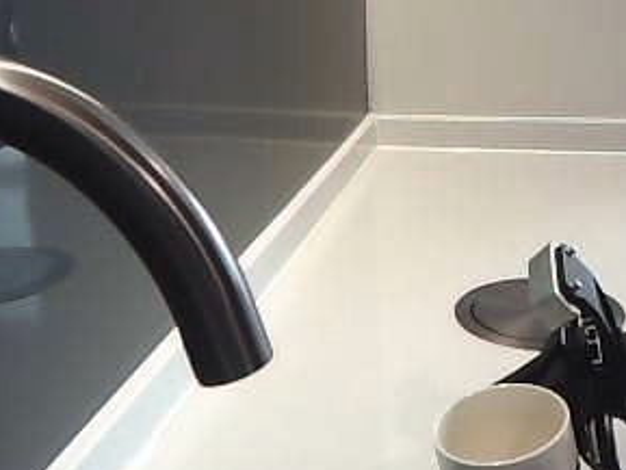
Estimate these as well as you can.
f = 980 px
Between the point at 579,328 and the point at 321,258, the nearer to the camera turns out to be the point at 579,328.
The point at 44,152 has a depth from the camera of 29 cm.
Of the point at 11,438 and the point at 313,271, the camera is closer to the point at 11,438.
